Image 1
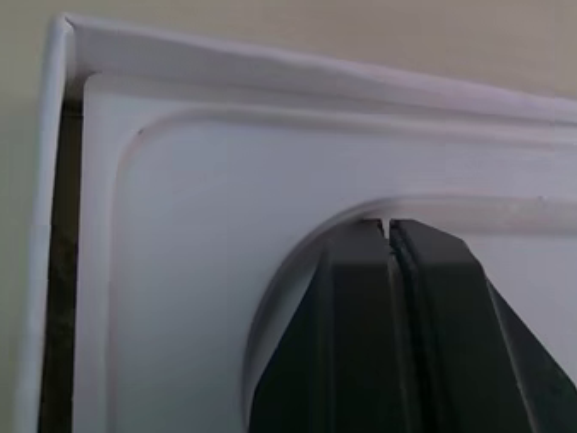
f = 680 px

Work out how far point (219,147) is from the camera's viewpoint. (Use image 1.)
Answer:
9.6cm
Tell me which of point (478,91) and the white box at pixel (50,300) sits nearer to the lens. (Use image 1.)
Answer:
the white box at pixel (50,300)
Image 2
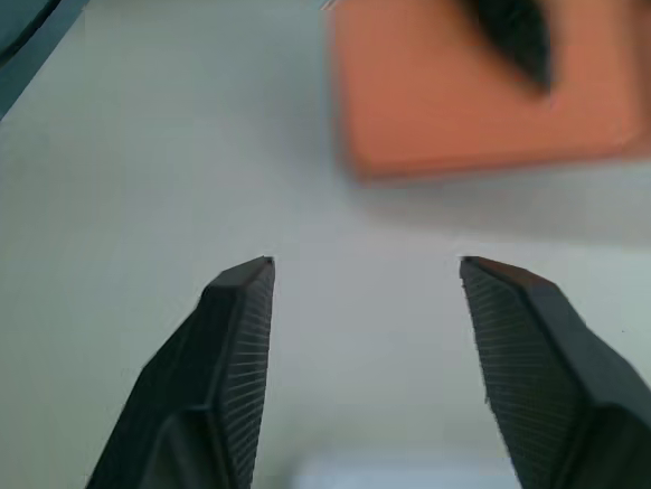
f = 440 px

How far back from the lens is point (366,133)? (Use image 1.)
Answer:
10.7cm
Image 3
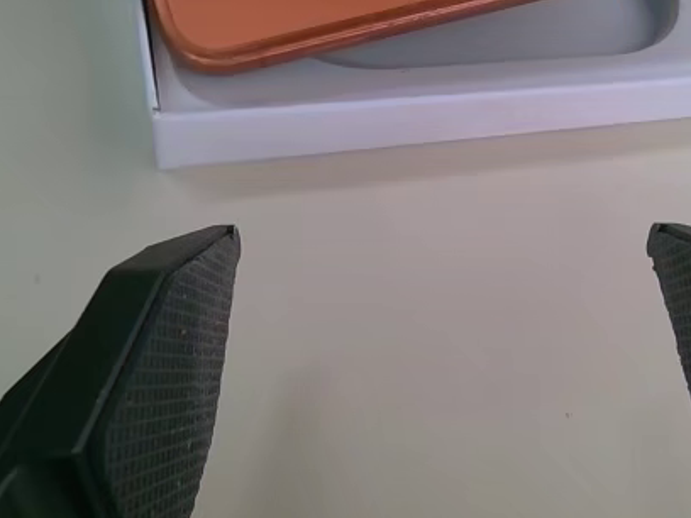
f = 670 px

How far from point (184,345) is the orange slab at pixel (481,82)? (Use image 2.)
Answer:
14.6cm
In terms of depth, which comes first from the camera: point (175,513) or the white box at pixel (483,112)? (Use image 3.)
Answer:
point (175,513)
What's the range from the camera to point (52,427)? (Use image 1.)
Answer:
7.9cm
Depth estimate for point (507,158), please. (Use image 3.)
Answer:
16.9cm
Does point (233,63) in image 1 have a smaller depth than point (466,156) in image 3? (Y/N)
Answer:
Y
